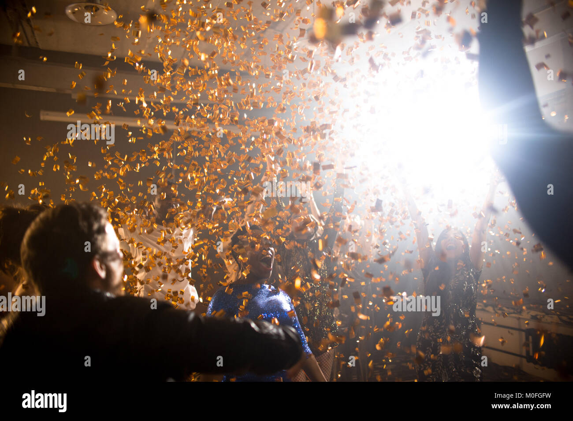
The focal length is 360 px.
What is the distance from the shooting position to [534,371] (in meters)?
4.03

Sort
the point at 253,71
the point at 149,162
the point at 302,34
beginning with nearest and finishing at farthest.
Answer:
the point at 302,34 < the point at 253,71 < the point at 149,162

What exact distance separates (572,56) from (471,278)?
2.73 m

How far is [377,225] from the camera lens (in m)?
5.94

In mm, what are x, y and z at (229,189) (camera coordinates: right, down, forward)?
(-1006, -377, 6395)

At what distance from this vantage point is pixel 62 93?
571 cm

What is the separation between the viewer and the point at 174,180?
639cm

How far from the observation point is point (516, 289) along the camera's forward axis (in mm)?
6559

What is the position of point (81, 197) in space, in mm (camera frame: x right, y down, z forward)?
(-3409, -224, 6039)

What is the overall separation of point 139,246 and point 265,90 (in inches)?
147

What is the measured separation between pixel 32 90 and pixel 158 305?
6.24 meters

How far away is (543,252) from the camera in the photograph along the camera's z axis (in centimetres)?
491

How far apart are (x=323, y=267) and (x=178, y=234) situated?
1218 mm

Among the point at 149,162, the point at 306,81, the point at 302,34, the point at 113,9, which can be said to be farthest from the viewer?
the point at 149,162

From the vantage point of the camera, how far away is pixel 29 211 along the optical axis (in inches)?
69.4

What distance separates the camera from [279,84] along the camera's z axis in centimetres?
537

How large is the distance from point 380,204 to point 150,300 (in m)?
2.36

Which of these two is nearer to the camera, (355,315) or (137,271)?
(137,271)

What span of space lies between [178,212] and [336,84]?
3569mm

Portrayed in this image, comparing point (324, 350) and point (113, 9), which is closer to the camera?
point (324, 350)

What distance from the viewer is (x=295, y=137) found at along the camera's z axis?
6.59 m

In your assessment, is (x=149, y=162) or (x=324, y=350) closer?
(x=324, y=350)

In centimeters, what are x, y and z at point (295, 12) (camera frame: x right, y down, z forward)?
(9, -195, 358)
